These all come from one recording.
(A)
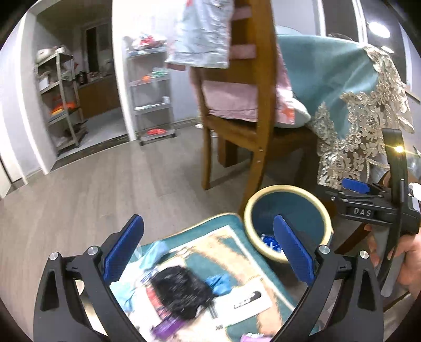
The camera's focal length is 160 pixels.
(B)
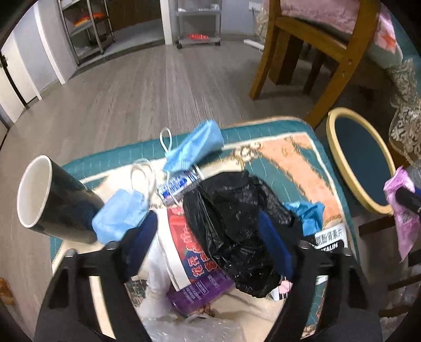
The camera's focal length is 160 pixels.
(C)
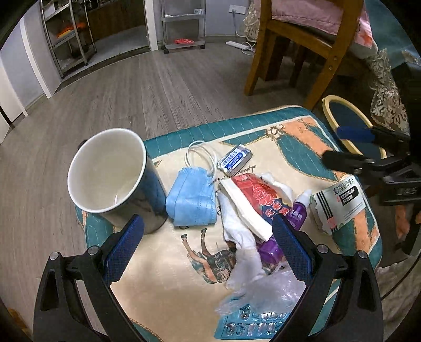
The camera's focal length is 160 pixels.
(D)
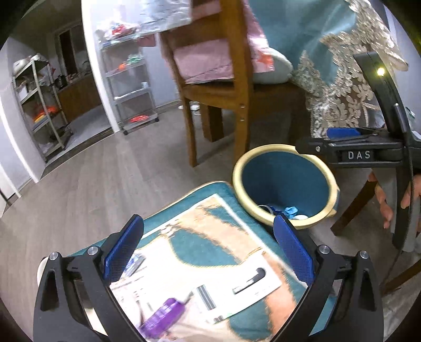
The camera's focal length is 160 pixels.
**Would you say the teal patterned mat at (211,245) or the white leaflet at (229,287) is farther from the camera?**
teal patterned mat

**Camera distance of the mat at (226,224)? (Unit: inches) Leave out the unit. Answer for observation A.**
16.4

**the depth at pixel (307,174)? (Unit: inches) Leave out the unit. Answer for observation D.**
16.1

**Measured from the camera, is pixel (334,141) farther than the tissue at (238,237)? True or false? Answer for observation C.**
True.

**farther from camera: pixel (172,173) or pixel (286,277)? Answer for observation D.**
pixel (172,173)

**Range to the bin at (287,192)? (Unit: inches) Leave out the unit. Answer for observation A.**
18.9

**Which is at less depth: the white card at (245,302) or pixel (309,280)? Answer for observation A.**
pixel (309,280)

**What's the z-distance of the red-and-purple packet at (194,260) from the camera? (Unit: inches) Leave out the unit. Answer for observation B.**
5.9

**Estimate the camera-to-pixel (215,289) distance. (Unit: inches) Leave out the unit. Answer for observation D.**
8.1

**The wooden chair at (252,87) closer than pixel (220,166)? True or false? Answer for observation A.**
True.

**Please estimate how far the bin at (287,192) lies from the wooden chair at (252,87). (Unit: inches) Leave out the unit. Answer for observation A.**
13.3

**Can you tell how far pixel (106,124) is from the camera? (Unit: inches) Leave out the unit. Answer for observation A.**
80.8

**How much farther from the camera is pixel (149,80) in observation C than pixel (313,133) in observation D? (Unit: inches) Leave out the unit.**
15.3

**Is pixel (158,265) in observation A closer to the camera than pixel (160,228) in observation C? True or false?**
False.

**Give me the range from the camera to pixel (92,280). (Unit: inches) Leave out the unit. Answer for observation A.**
1.7

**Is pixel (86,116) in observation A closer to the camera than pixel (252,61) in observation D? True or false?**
False.

